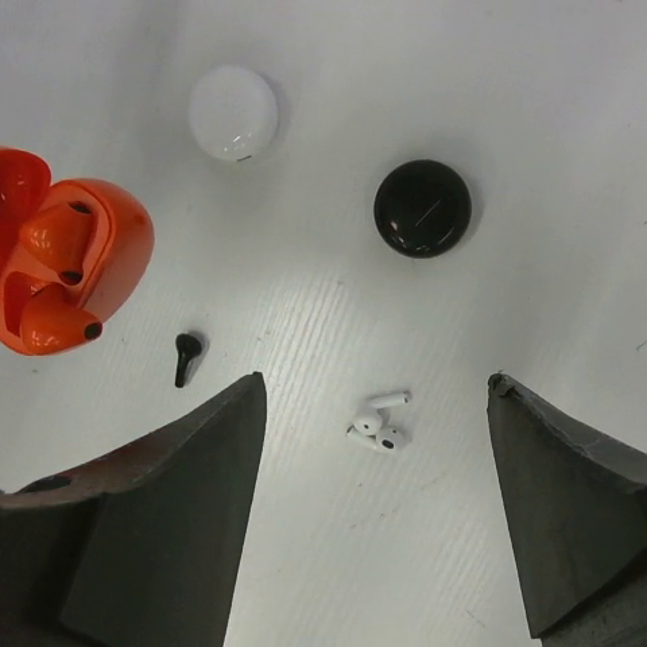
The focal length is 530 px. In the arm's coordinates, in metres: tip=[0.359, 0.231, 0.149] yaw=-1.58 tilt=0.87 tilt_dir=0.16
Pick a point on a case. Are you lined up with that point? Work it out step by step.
Case: pixel (80, 251)
Spot straight below the gripper: (425, 348)
Gap right in the picture ≈ -0.062 m
Gap up in the picture ≈ 0.035 m
Picture right, in the arm's axes = (cos(yaw), sin(yaw)) = (cos(-1.58), sin(-1.58)) = (-0.009, -1.000)
Picture up, in the arm's axes = (-sin(yaw), cos(yaw)) = (1.000, -0.009)
Move = gap right × picture right + gap up × picture up = -0.062 × (-0.009, -1.000) + 0.035 × (1.000, -0.009) = (0.036, 0.062) m
New position = tip + move = (0.359, 0.231) + (0.036, 0.062) = (0.395, 0.293) m
Distance to move = √(0.036² + 0.062²) = 0.072 m
Lined up (within 0.02 m)? 0.072 ≥ 0.02, so no
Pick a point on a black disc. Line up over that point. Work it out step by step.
Black disc: pixel (423, 208)
Spot straight below the gripper: (425, 348)
Gap right in the picture ≈ 0.000 m
Gap up in the picture ≈ 0.071 m
Picture right, in the arm's axes = (cos(yaw), sin(yaw)) = (cos(-1.58), sin(-1.58)) = (-0.009, -1.000)
Picture up, in the arm's axes = (-sin(yaw), cos(yaw)) = (1.000, -0.009)
Move = gap right × picture right + gap up × picture up = 0.000 × (-0.009, -1.000) + 0.071 × (1.000, -0.009) = (0.071, -0.001) m
New position = tip + move = (0.359, 0.231) + (0.071, -0.001) = (0.430, 0.230) m
Distance to move = √(0.071² + (-0.001)²) = 0.071 m
Lined up before moving (within 0.02 m)? 0.071 ≥ 0.02, so no
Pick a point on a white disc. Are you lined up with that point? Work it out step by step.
White disc: pixel (233, 113)
Spot straight below the gripper: (425, 348)
Gap right in the picture ≈ -0.099 m
Gap up in the picture ≈ 0.123 m
Picture right, in the arm's axes = (cos(yaw), sin(yaw)) = (cos(-1.58), sin(-1.58)) = (-0.009, -1.000)
Picture up, in the arm's axes = (-sin(yaw), cos(yaw)) = (1.000, -0.009)
Move = gap right × picture right + gap up × picture up = -0.099 × (-0.009, -1.000) + 0.123 × (1.000, -0.009) = (0.124, 0.098) m
New position = tip + move = (0.359, 0.231) + (0.124, 0.098) = (0.483, 0.329) m
Distance to move = √(0.124² + 0.098²) = 0.158 m
Lined up (within 0.02 m)? 0.158 ≥ 0.02, so no
